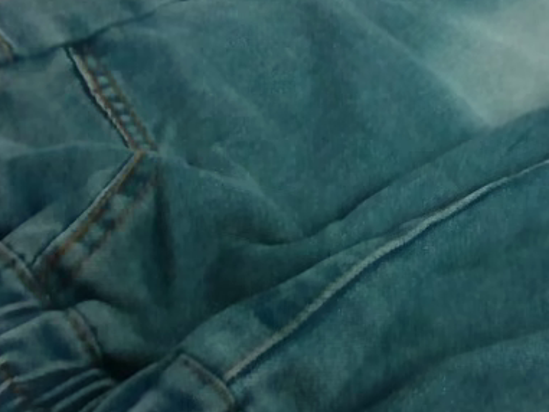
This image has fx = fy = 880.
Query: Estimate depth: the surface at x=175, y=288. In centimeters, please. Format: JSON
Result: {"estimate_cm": 25.1}
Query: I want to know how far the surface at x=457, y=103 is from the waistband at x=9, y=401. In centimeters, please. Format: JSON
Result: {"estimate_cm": 21.1}
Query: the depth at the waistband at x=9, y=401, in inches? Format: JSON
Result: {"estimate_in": 7.9}
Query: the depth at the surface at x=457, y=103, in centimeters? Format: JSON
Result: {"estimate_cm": 34.3}
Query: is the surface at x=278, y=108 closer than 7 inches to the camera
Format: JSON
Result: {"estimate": false}
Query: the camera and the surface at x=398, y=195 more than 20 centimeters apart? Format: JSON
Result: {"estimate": true}
